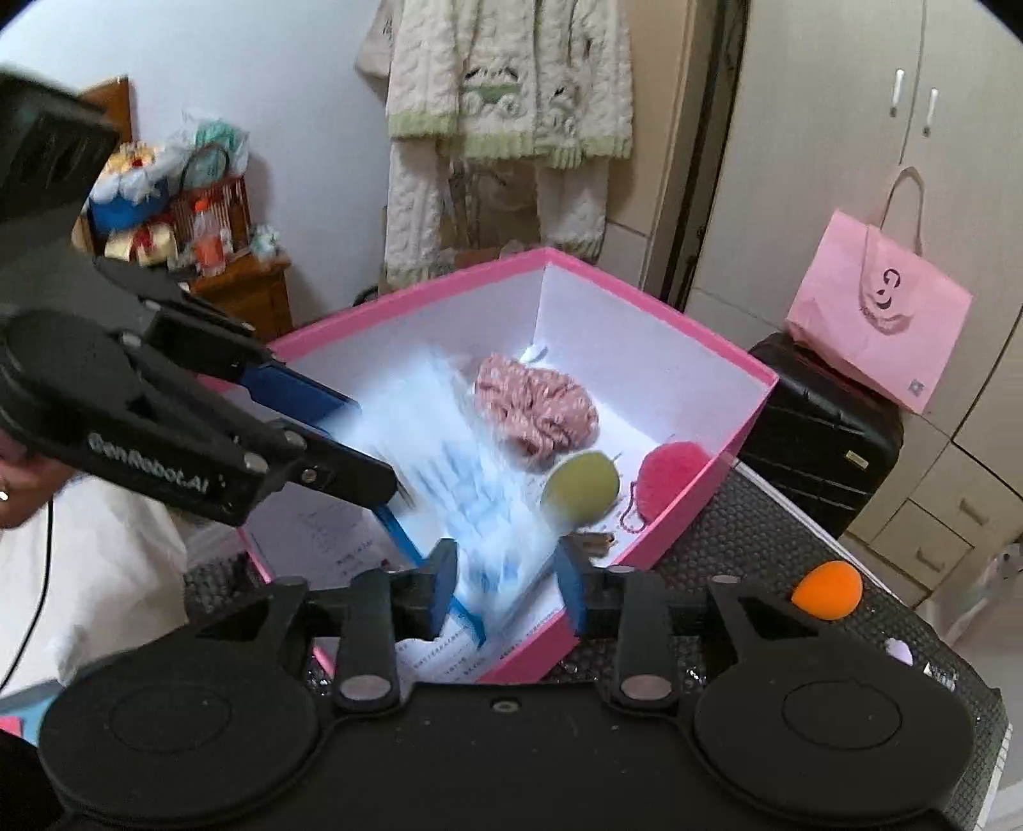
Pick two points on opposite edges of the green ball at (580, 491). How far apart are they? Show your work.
Physical size ≈ 4.5 cm
Edge pixels: (562, 460), (598, 521)
Apparent size = √((598 − 562)² + (521 − 460)²) = 71 px
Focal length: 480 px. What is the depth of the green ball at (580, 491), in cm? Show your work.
Distance from the camera = focal length × physical size ÷ apparent size = 480 × 4.5 ÷ 71 = 30.4 cm
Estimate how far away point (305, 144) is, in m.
1.098
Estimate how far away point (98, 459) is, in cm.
8.1
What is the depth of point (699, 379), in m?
0.306
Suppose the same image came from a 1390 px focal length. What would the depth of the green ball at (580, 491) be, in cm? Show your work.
Distance from the camera = focal length × physical size ÷ apparent size = 1390 × 4.5 ÷ 71 = 88.1 cm
